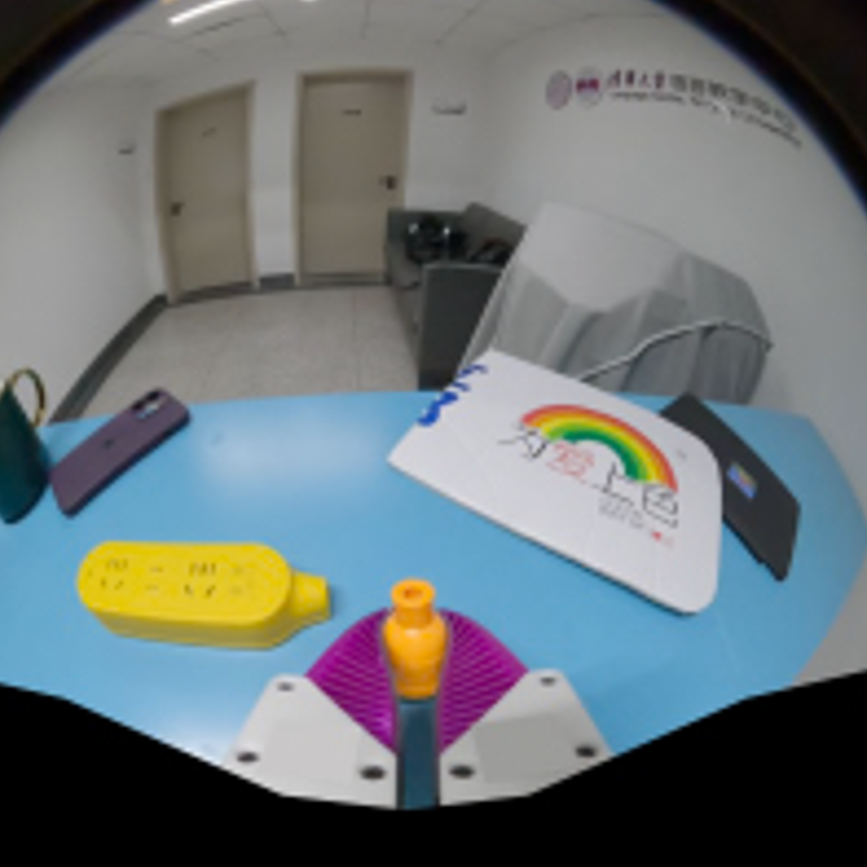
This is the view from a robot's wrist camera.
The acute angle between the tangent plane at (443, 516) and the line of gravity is 90 degrees.
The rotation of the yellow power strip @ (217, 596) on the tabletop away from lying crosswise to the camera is 11 degrees.
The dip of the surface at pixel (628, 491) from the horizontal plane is 4 degrees.
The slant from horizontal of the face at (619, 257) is 43 degrees.
